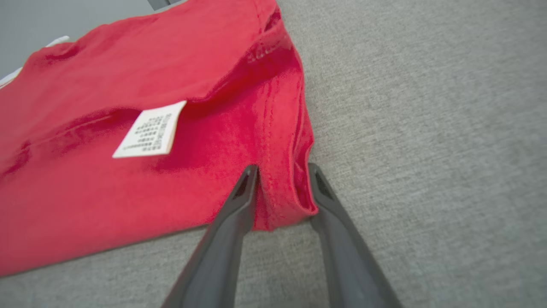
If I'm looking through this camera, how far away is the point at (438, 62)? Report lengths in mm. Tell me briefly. It's roughly 114 mm from the lens.
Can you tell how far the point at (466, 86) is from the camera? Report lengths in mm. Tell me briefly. It's 103 mm away.
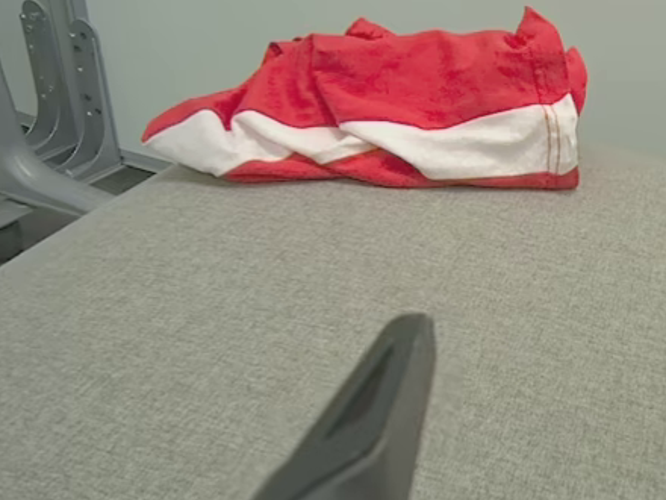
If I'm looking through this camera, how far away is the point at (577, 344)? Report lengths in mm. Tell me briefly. It's roughly 272 mm from the lens.
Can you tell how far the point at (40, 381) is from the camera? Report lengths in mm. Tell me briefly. It's 286 mm away.
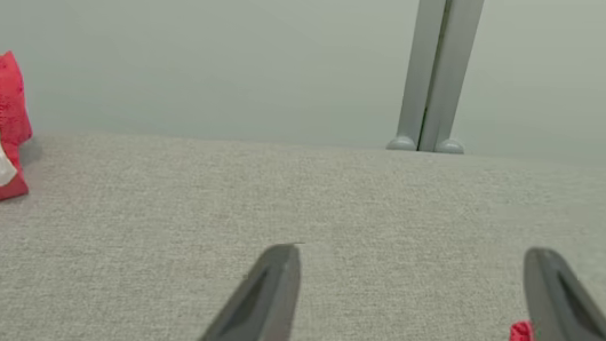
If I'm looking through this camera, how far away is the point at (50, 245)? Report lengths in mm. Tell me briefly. It's roughly 297 mm from the lens.
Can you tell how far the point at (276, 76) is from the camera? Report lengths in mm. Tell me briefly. It's 706 mm away.
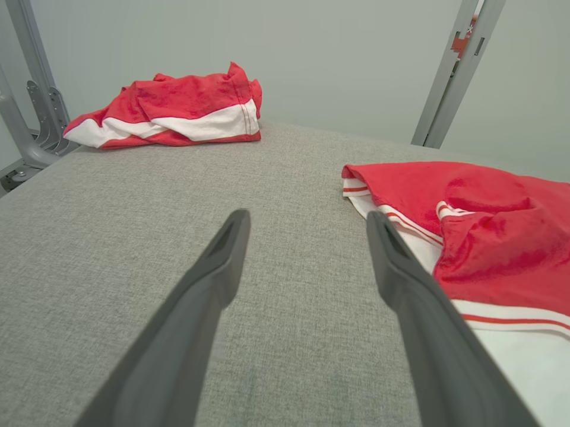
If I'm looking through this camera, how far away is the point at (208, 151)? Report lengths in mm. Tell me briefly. It's roughly 332 mm from the lens.
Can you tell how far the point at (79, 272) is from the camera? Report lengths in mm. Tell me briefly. It's 201 mm away.
